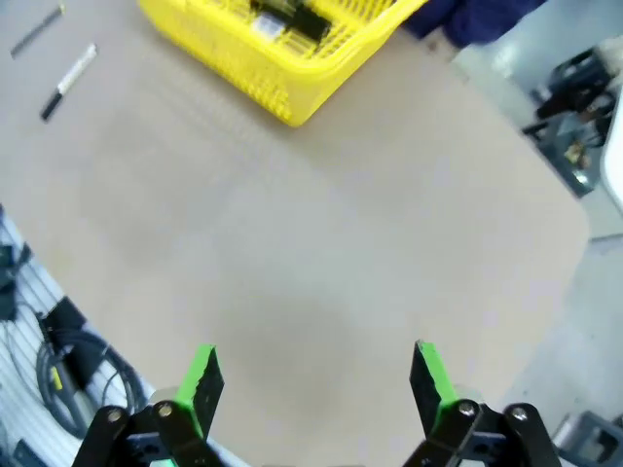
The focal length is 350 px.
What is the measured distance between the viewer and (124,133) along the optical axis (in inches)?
16.21

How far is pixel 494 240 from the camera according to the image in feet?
1.435

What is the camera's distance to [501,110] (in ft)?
4.806

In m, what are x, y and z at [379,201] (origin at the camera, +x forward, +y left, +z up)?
(0.428, -0.083, 0.051)

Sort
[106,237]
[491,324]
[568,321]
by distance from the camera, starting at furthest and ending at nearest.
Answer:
[568,321], [491,324], [106,237]

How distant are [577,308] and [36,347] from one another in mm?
2058

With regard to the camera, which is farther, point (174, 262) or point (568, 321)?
point (568, 321)

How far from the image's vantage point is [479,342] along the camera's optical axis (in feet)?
1.389

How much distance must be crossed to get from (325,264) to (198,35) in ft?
0.986

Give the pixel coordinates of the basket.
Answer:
(244, 58)

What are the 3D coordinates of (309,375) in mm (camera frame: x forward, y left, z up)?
(403, 3, -157)

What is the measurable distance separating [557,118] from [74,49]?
4.863 feet

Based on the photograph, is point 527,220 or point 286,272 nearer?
point 286,272

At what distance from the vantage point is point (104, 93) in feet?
1.358

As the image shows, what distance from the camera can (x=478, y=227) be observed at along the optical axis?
1.433 feet

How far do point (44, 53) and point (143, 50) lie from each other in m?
0.212

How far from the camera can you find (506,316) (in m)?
0.430

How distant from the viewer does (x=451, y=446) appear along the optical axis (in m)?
0.076
